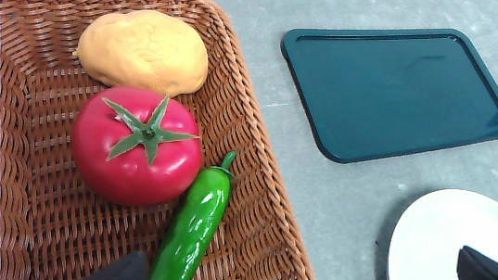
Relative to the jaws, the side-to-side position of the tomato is 11.9 centimetres left.
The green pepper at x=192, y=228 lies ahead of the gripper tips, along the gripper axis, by 15.0 centimetres.
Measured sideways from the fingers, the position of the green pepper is 7.8 centimetres left.
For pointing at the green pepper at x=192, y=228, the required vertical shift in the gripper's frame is down.
